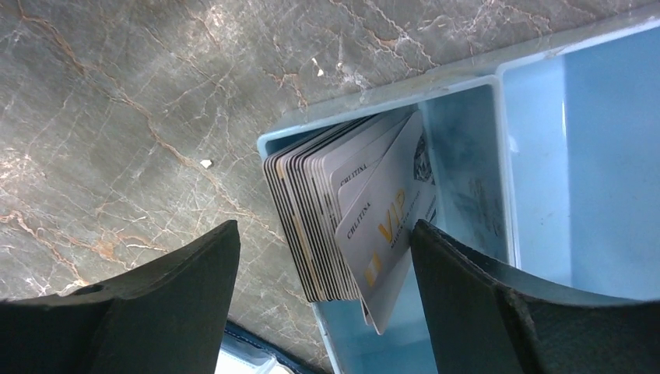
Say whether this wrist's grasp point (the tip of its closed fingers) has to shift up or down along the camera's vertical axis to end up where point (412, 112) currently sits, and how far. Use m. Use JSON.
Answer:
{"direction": "up", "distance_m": 0.053}

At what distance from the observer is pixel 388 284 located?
0.426 ft

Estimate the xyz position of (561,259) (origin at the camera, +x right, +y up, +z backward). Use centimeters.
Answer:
(14.7, -4.5, -21.0)

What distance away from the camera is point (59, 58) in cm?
15.4

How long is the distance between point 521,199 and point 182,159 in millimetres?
190

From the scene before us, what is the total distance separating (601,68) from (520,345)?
175 mm

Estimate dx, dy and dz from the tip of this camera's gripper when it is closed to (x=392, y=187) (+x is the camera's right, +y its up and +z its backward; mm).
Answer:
(28, 17, 13)

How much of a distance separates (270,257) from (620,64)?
0.210 metres

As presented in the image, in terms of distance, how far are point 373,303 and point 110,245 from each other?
0.152 m

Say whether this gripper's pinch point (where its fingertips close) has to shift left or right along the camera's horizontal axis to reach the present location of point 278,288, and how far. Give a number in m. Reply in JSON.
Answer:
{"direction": "left", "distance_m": 0.028}

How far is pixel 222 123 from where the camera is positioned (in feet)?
0.553

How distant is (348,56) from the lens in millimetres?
163

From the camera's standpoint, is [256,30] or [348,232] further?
[256,30]

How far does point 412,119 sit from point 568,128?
94mm

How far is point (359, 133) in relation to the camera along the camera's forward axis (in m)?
0.121

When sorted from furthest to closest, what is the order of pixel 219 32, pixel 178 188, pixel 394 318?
1. pixel 394 318
2. pixel 178 188
3. pixel 219 32

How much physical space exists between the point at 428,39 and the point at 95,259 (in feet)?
0.698

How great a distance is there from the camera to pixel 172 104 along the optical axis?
16.4 cm

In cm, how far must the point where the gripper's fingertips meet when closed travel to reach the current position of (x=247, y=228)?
5.8

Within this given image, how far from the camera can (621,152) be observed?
0.187 m

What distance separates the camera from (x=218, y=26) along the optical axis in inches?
6.08

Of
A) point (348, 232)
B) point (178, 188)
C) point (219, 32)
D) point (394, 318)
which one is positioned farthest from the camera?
point (394, 318)

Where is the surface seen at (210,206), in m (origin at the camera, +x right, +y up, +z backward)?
(-0.064, -0.010, -0.182)

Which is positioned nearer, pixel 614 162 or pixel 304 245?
pixel 304 245

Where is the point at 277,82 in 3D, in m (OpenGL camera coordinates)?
(-0.025, 0.052, -0.164)

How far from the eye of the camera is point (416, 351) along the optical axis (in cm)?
21.5

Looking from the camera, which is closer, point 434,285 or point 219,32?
point 434,285
